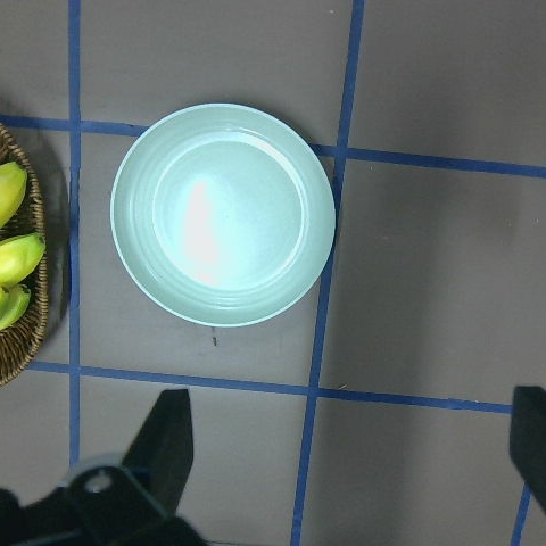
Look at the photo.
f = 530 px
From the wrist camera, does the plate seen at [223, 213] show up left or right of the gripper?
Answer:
Left.
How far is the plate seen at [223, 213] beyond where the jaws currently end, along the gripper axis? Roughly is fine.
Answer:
Approximately 0.33m.
